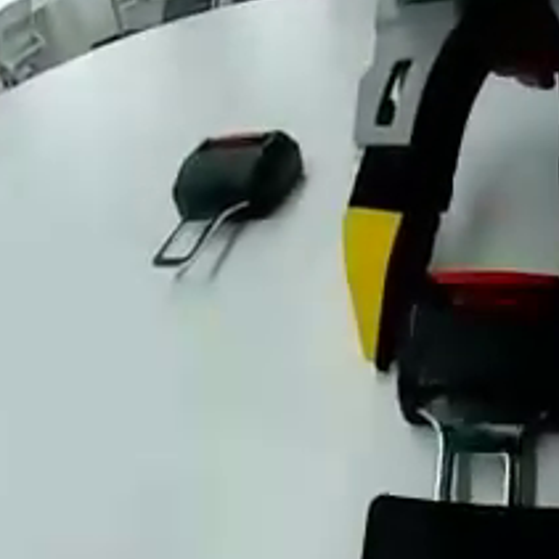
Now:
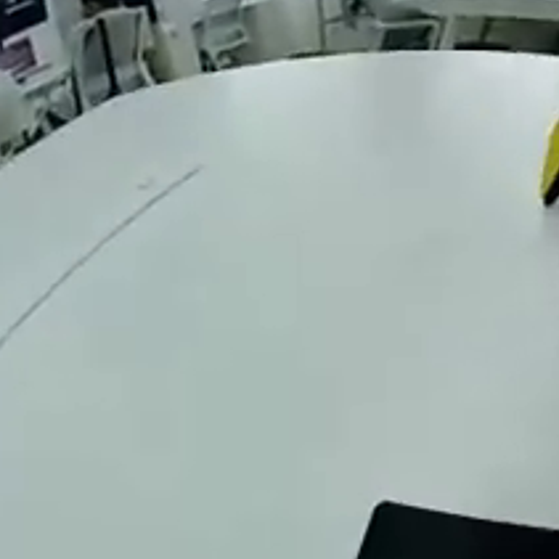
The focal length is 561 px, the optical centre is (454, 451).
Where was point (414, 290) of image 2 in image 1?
[47, 333]
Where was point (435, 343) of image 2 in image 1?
[53, 389]
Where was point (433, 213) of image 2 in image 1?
[83, 234]
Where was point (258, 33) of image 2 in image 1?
[52, 33]
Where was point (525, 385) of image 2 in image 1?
[114, 412]
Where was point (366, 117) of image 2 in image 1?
[68, 133]
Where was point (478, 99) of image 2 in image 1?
[176, 73]
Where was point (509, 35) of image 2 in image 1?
out of view
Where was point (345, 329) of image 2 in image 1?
out of view
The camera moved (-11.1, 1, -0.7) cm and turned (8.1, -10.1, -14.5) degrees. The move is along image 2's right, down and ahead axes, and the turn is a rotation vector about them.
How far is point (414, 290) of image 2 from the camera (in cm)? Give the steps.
Match in image 1: (47, 333)
Lens distortion: too large to triangulate
Estimated depth ≈ 24.2 cm
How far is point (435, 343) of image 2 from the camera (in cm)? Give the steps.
Match in image 1: (53, 389)
Lens distortion: too large to triangulate
Estimated depth ≈ 21.9 cm
